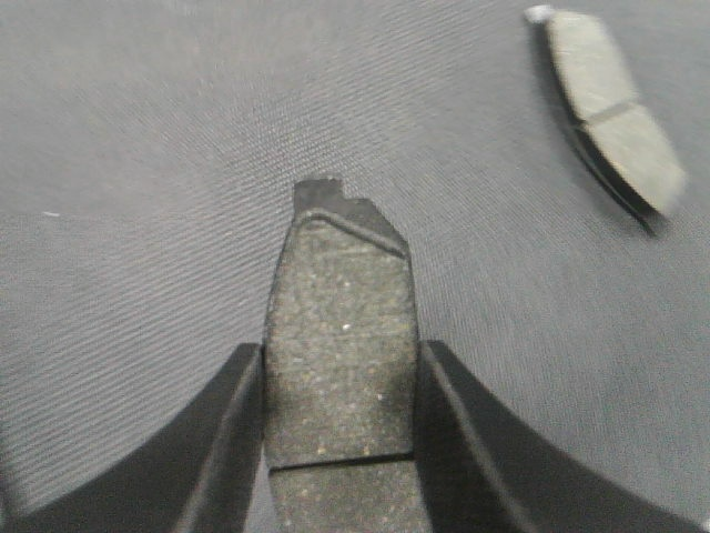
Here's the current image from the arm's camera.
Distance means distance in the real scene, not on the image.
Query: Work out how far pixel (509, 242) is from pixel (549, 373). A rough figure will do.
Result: 0.06 metres
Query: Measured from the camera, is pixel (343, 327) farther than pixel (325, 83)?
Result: No
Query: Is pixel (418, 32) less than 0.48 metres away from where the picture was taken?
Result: Yes
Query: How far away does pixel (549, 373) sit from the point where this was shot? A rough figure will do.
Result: 0.24 metres
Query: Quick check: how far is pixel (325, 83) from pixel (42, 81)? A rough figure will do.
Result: 0.12 metres
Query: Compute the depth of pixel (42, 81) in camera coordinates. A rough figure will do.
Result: 0.22 metres
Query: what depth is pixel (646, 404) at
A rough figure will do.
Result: 0.24 metres
